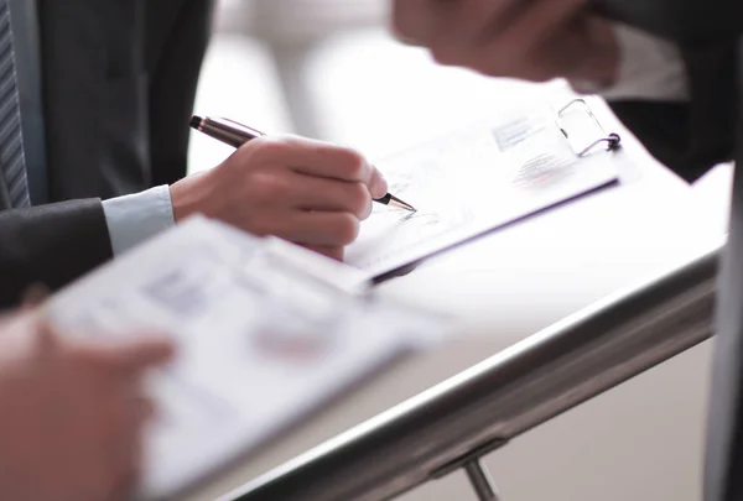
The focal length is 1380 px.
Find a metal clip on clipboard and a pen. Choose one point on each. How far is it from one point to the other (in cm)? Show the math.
Metal clip on clipboard: pixel (585, 129), depth: about 82.9 cm
Pen: pixel (248, 132), depth: about 87.5 cm
Offset in the image plane: about 20.7 cm
Depth offset = 87.5 - 82.9 = 4.6 cm
Straight-line distance = sqrt(offset in the image plane^2 + depth offset^2) = sqrt(20.7^2 + 4.6^2) = 21.2 cm
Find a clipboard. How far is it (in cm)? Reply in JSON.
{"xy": [484, 184], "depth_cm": 80.6}
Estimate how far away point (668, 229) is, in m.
0.98
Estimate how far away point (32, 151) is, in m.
1.08
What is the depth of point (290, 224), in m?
0.80
